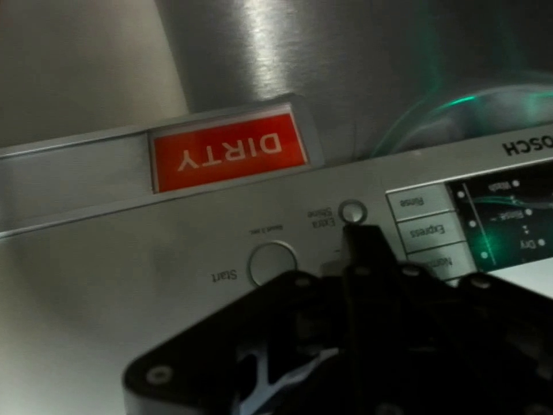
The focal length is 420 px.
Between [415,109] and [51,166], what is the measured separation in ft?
0.644

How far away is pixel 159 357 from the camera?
3.53 inches

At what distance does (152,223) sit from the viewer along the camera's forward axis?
19.7 cm

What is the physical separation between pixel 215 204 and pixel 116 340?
0.072 m

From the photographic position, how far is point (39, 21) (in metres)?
0.280

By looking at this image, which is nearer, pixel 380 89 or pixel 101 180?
pixel 101 180

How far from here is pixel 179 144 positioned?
222 mm

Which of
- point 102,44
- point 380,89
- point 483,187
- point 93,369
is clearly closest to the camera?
point 93,369

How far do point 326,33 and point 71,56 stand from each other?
6.27 inches

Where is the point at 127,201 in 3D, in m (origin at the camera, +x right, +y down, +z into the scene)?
(-0.071, -0.003, 0.203)

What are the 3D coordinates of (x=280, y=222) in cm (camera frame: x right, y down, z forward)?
(0.2, 0.7, 19.4)

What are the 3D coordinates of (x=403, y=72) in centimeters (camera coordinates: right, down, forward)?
(7.6, -8.0, 25.1)

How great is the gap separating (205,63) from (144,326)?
0.523 feet

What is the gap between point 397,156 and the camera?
0.207 m

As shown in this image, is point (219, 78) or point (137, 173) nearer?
point (137, 173)

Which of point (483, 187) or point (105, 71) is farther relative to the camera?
point (105, 71)

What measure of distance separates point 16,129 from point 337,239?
186 mm

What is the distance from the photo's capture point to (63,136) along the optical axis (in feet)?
0.763

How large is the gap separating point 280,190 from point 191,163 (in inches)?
1.97

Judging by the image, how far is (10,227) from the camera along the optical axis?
19.7cm

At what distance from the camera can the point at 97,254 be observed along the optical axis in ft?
0.627

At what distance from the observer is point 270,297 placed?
11.2 cm

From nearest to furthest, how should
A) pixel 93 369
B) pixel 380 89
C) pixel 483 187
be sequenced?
pixel 93 369
pixel 483 187
pixel 380 89
